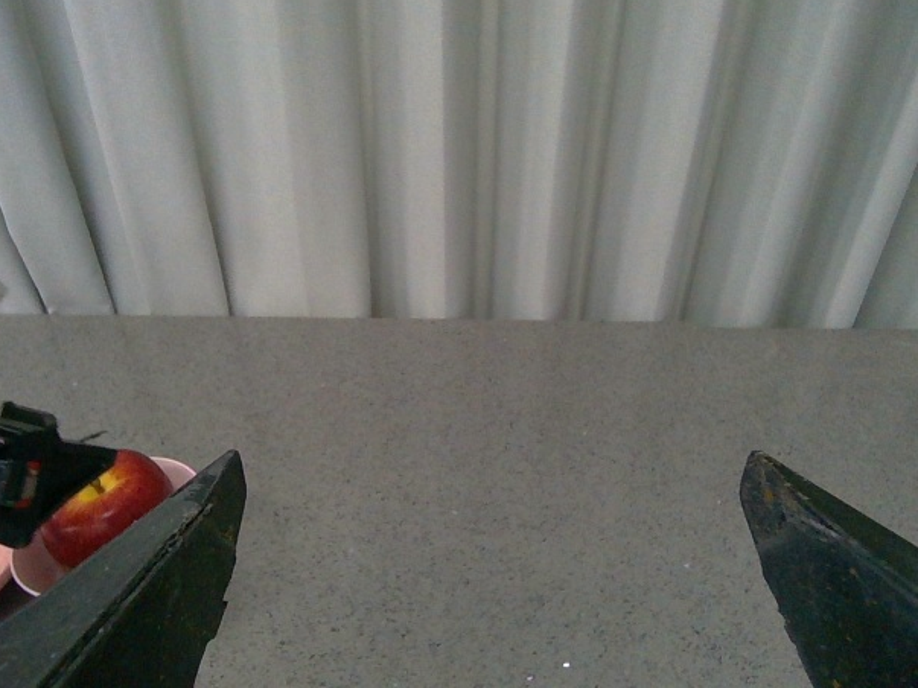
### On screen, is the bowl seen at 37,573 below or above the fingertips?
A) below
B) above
A) below

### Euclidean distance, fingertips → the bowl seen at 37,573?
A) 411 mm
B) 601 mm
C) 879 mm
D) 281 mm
A) 411 mm

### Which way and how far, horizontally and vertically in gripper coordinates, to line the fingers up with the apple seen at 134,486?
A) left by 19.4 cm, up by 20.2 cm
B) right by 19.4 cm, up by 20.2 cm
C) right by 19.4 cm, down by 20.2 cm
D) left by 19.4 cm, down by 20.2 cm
D) left by 19.4 cm, down by 20.2 cm

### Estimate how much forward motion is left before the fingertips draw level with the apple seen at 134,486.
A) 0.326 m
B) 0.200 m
B) 0.200 m

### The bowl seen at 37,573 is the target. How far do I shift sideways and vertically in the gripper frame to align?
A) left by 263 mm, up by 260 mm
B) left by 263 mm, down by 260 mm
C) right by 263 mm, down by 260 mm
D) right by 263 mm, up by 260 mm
B) left by 263 mm, down by 260 mm

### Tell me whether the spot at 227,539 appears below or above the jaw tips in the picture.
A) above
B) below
B) below

